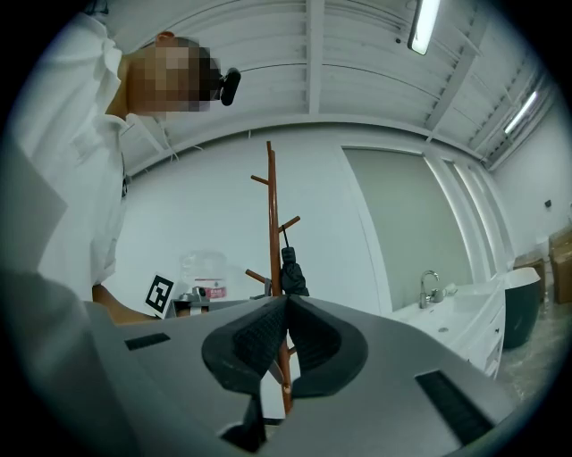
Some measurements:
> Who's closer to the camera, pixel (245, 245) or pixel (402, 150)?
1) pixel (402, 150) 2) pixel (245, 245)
2) pixel (245, 245)
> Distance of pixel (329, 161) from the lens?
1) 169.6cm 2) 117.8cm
2) 117.8cm
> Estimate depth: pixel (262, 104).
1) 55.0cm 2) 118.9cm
2) 118.9cm
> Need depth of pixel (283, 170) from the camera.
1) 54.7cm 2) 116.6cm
2) 116.6cm
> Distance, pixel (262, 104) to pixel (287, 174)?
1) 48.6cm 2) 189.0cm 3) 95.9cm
3) 95.9cm
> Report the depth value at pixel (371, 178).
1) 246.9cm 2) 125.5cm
2) 125.5cm
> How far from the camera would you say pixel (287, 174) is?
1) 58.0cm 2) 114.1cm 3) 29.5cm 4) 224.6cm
2) 114.1cm
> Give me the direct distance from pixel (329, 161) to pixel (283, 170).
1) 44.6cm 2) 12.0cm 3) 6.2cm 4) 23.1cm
1) 44.6cm
